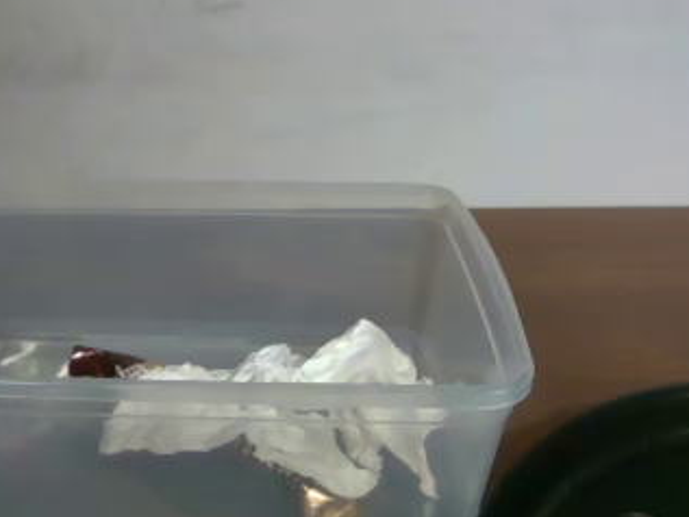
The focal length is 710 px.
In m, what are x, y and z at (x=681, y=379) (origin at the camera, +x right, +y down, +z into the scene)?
(0.194, 0.071, 0.427)

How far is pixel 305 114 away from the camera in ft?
1.932

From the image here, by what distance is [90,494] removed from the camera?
25.3cm

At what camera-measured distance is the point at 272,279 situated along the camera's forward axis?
41.6 cm

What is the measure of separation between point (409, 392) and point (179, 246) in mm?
213

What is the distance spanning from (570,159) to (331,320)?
0.310 meters

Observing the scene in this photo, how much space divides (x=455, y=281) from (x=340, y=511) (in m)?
0.135

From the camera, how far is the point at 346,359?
0.335m

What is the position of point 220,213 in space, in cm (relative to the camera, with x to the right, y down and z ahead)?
(-7.0, -2.5, 39.2)

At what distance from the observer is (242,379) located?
1.102 feet

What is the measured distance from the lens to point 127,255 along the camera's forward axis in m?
0.402

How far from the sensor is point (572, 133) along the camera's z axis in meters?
0.623

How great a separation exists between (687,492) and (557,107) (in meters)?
0.359

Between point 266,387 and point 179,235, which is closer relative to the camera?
point 266,387

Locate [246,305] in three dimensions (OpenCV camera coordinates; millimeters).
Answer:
(-60, 29, 424)

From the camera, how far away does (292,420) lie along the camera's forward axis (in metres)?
0.233

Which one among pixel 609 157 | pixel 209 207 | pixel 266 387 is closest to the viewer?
pixel 266 387

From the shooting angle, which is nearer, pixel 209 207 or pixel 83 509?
pixel 83 509

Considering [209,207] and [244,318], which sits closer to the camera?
[209,207]

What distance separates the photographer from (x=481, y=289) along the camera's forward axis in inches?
12.14

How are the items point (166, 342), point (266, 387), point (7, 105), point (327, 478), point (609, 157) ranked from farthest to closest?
point (609, 157), point (7, 105), point (166, 342), point (327, 478), point (266, 387)

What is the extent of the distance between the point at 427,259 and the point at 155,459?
0.201 m

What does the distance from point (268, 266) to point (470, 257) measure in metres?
0.129
